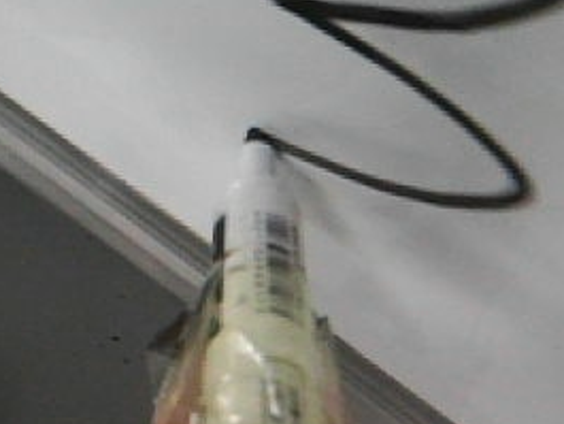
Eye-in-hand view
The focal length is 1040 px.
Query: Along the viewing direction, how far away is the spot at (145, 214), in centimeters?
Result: Approx. 21.8 centimeters.
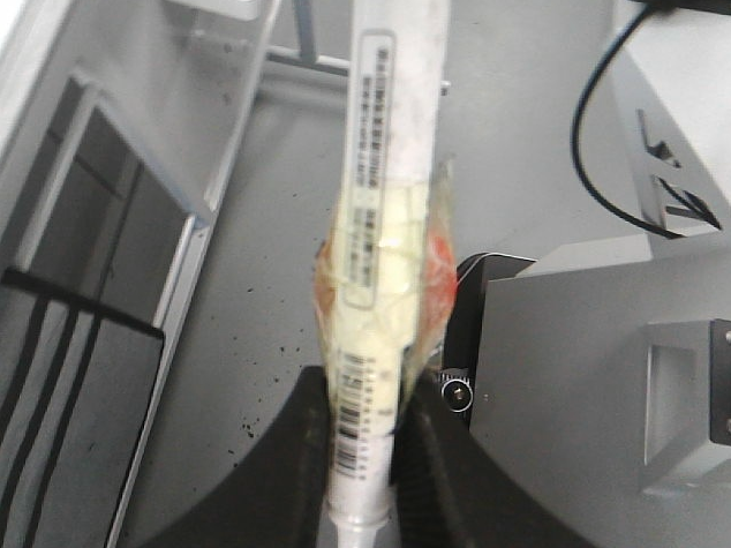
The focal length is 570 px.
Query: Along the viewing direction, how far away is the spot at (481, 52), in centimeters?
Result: Approx. 123.9 centimeters.
